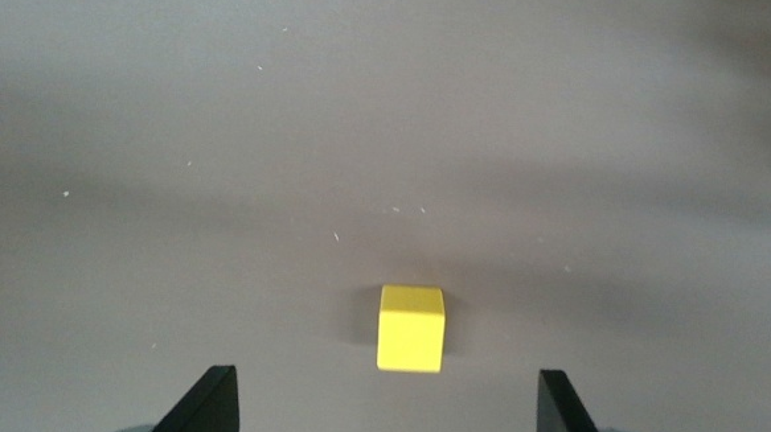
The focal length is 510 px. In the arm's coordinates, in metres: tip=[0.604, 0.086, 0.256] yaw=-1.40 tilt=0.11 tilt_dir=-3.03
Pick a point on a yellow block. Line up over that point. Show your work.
Yellow block: pixel (413, 319)
Where the gripper would land: (411, 198)
Gap right in the image ≈ 0.001 m
Gap up in the image ≈ -0.082 m
Image right, in the arm's axes = (cos(yaw), sin(yaw)) = (cos(-1.40), sin(-1.40)) = (0.170, -0.985)
Image up, in the arm's axes = (-sin(yaw), cos(yaw)) = (0.985, 0.170)
Move = gap right · image right + gap up · image up = 0.001 · (0.170, -0.985) + (-0.082) · (0.985, 0.170) = (-0.081, -0.015) m
Target = tip + move = (0.604, 0.086) + (-0.081, -0.015) = (0.523, 0.071) m
Distance to move = √((-0.081)² + (-0.015)²) = 0.082 m
Lined up before moving (within 0.02 m)? 0.082 ≥ 0.02, so no
